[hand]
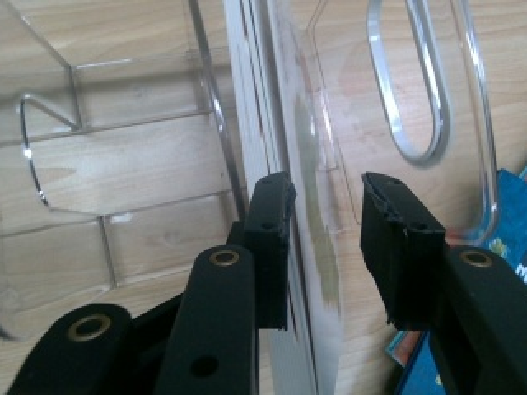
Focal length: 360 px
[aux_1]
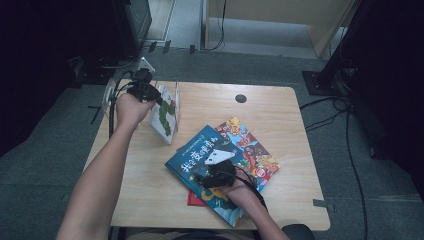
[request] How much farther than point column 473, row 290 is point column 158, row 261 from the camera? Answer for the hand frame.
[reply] 17.8 centimetres
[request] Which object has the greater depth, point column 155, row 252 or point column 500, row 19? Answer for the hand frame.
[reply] Point column 500, row 19
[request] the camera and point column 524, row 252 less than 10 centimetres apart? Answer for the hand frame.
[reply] Nope
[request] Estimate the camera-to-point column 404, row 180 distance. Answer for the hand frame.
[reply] 26.0 centimetres
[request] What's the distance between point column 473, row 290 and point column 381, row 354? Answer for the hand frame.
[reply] 22.0 centimetres
